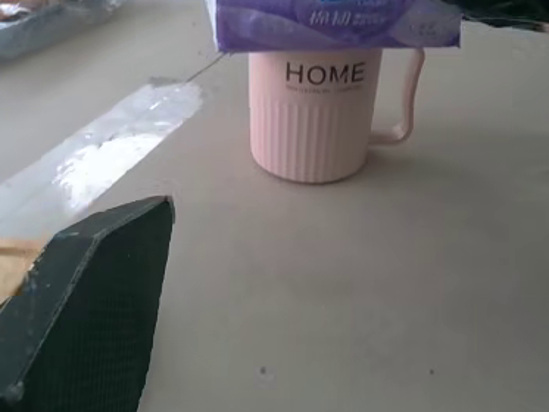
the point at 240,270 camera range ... 28.7 centimeters
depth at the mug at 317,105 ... 31.3 centimeters
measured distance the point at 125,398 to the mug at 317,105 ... 25.1 centimeters
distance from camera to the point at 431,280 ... 27.9 centimeters
